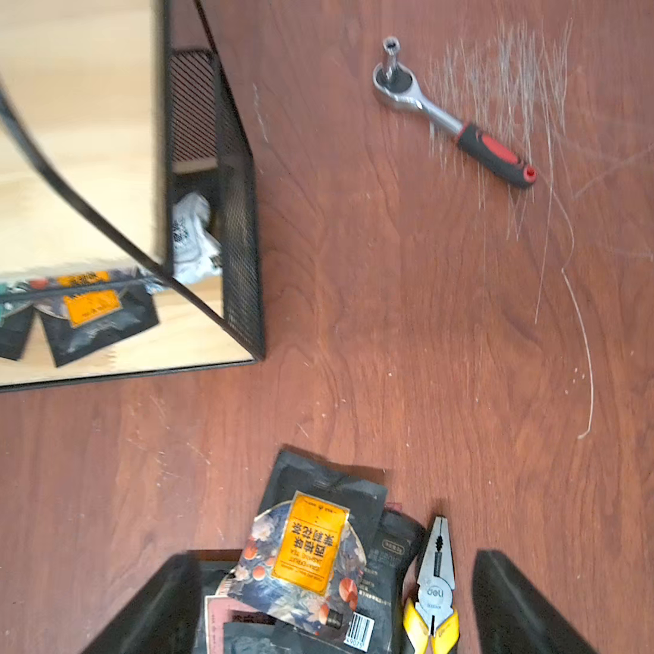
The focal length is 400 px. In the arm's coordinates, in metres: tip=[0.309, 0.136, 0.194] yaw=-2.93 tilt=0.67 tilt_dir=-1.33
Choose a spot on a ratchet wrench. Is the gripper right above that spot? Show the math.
Ratchet wrench: pixel (489, 150)
Where the gripper would land: (348, 493)
Gap right in the image ≈ 0.106 m
Gap up in the image ≈ 0.236 m
Image right, in the arm's axes = (cos(yaw), sin(yaw)) = (cos(-2.93), sin(-2.93)) = (-0.978, -0.210)
Image up, in the arm's axes = (-sin(yaw), cos(yaw)) = (0.210, -0.978)
Move = gap right * image right + gap up * image up = 0.106 * (-0.978, -0.210) + 0.236 * (0.210, -0.978) = (-0.054, -0.253) m
New position = tip + move = (0.309, 0.136) + (-0.054, -0.253) = (0.255, -0.117) m
Length of the move = sqrt((-0.054)^2 + (-0.253)^2) = 0.259 m
Lined up (within 0.02 m)? 0.259 >= 0.02, so no
